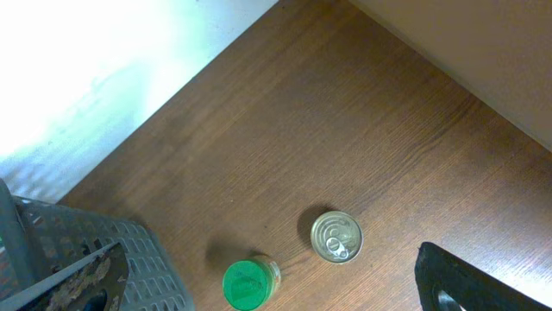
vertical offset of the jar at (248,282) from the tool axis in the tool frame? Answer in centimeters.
down: 24.5 cm
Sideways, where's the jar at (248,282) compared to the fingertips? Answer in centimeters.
left: 3.5 cm
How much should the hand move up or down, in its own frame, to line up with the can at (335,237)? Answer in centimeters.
down: 21.3 cm
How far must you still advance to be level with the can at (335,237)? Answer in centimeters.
~25.6 cm
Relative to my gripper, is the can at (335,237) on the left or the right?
right
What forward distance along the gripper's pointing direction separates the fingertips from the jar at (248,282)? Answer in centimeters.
~20.0 cm
